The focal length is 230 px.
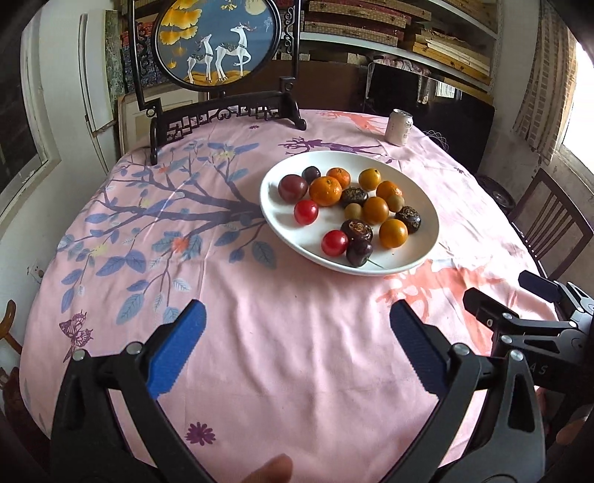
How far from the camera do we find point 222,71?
0.408 meters

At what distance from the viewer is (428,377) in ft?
0.217

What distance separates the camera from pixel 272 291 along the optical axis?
0.759ft

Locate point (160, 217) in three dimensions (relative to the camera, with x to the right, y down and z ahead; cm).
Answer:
(-20.6, -2.8, 29.9)

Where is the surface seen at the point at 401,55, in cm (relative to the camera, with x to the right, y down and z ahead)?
(60.2, -104.5, 90.6)

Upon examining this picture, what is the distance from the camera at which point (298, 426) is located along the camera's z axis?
139 millimetres

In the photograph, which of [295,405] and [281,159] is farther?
[281,159]

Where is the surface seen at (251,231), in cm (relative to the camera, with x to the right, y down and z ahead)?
(-5.8, -0.6, 28.6)

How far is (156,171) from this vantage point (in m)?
0.393

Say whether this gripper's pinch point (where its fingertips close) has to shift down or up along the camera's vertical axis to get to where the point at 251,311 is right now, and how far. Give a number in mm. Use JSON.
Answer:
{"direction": "down", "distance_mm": 40}

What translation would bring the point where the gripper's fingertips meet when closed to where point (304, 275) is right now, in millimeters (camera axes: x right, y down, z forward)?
(8, 9, 117)

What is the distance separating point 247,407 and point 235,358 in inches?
1.89

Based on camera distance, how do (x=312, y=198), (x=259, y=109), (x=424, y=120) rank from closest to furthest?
(x=312, y=198), (x=259, y=109), (x=424, y=120)

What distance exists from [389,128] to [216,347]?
23.31 inches

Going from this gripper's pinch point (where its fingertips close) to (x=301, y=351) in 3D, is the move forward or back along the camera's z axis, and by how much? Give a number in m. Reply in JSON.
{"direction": "forward", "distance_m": 0.059}

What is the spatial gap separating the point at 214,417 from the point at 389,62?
5.071 feet

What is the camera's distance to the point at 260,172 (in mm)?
377

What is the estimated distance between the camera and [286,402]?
15.5cm

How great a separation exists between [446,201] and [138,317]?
0.512 m

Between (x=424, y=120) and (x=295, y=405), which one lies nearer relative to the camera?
(x=295, y=405)

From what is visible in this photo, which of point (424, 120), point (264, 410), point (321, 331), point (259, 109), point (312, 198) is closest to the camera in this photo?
point (264, 410)

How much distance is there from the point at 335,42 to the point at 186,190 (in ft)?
3.824

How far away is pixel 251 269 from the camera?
247mm

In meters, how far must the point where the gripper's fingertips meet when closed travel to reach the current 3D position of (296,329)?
0.092

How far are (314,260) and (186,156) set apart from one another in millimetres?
379

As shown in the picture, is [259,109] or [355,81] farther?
[355,81]

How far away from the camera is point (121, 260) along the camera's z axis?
9.41 inches
